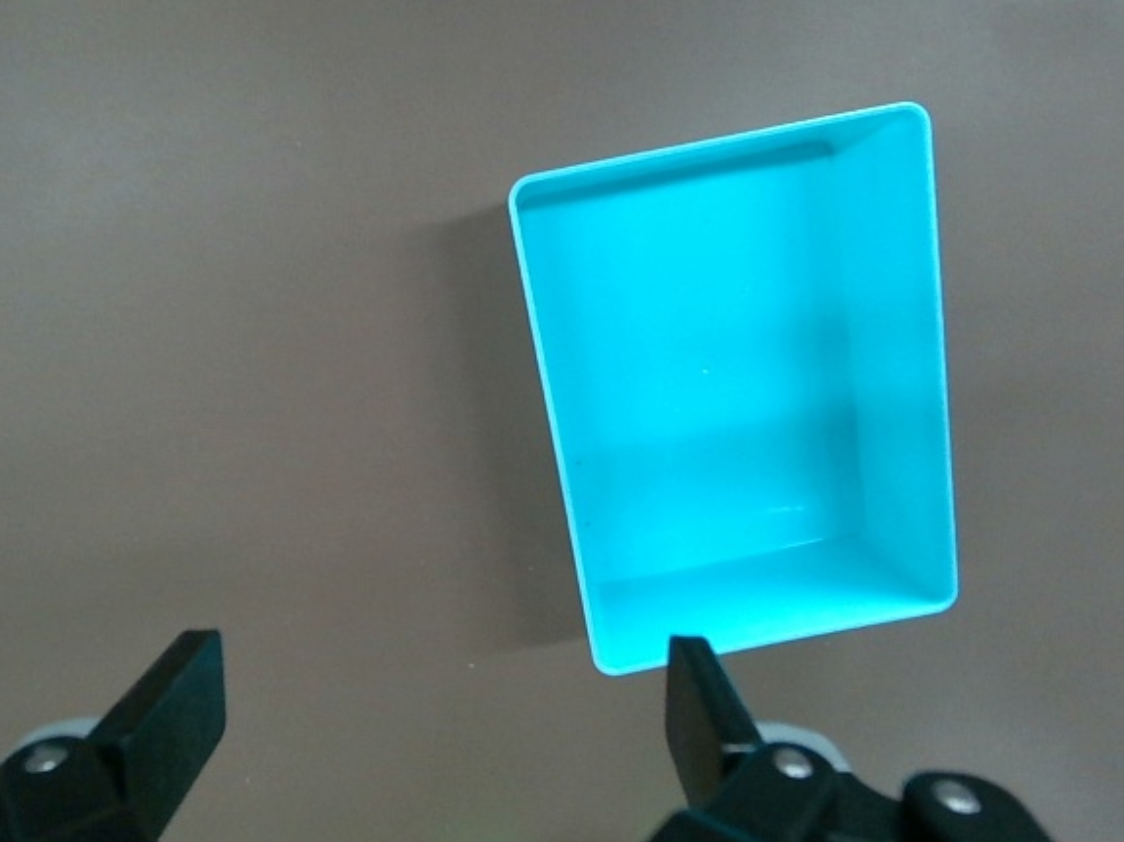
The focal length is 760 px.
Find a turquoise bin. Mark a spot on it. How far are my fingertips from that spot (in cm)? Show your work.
Where the fingertips would meet: pixel (452, 653), depth ≈ 16.4 cm
Turquoise bin: pixel (735, 290), depth ≈ 53.7 cm
Forward = object depth − fingertip depth = 53.7 − 16.4 = 37.3 cm
Right of the fingertips ≈ 17.6 cm
Down from the fingertips ≈ -12.1 cm
Distance = √(forward² + right² + down²) = √(37.3² + 17.6² + (-12.1)²) = 43.0 cm
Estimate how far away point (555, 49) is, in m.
0.500
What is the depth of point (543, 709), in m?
0.605
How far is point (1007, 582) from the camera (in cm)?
59.3
